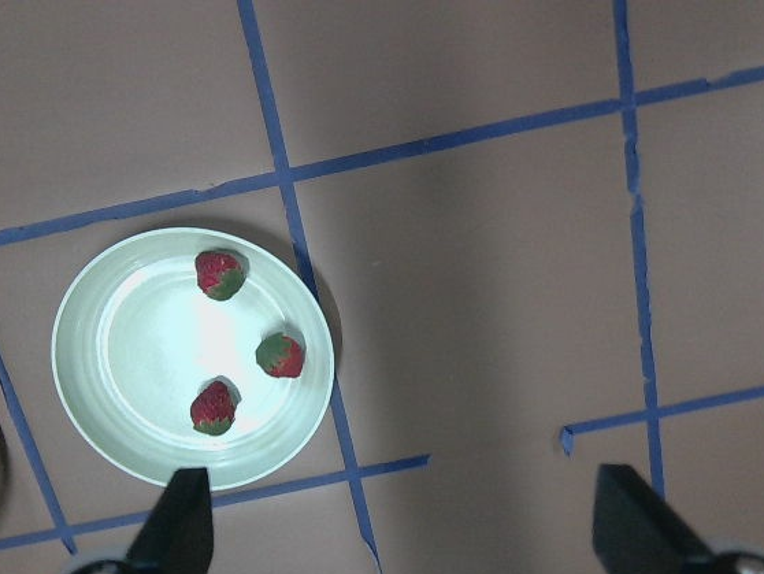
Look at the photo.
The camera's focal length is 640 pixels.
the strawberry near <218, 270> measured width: 36 mm.
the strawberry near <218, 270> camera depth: 423 mm.
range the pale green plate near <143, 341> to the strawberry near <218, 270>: 87 mm.
